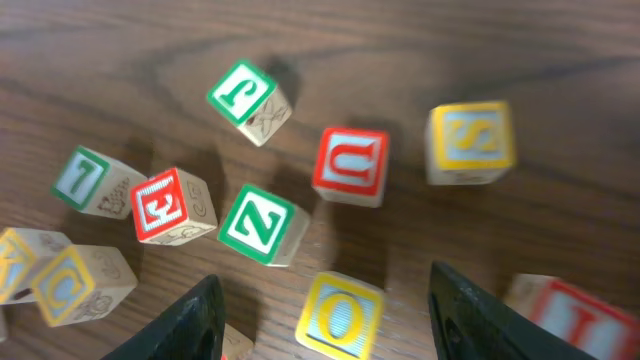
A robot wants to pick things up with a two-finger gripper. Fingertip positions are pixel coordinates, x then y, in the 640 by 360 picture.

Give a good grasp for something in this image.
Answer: [[95, 236], [103, 334]]

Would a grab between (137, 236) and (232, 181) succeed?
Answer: Yes

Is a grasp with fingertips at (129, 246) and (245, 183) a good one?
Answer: Yes

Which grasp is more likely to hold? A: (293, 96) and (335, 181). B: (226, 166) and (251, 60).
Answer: B

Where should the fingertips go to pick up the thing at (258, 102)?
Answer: [[215, 153], [300, 72]]

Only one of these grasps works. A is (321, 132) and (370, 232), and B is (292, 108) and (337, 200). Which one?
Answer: A

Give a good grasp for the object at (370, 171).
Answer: [[306, 166], [407, 183]]

